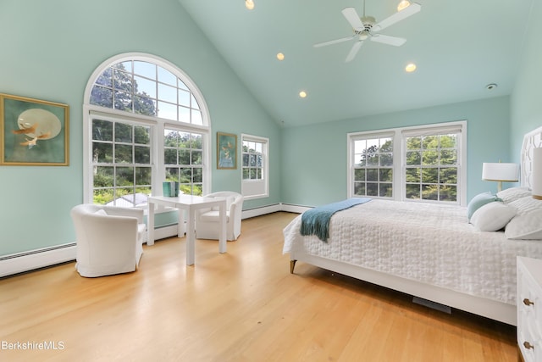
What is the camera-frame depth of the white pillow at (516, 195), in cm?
228.8
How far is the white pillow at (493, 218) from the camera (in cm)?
180.6
